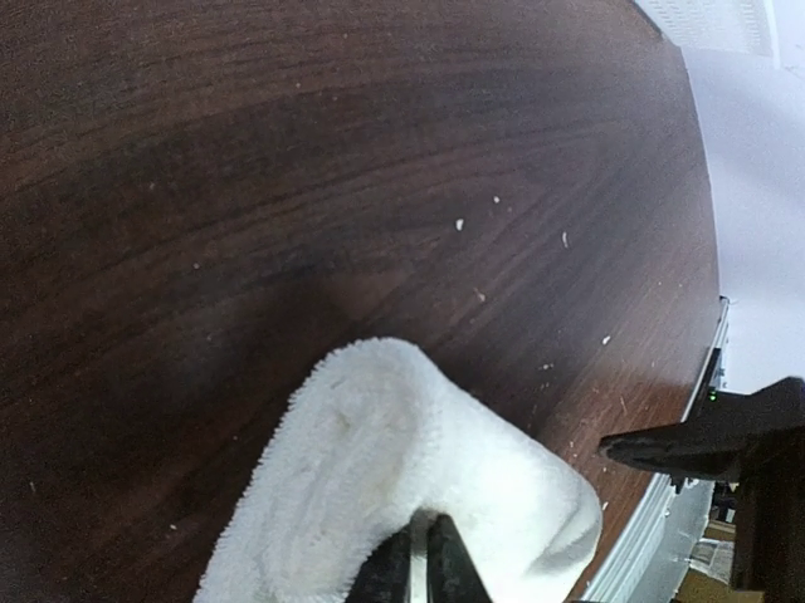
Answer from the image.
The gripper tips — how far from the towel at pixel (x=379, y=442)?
around 3.0 cm

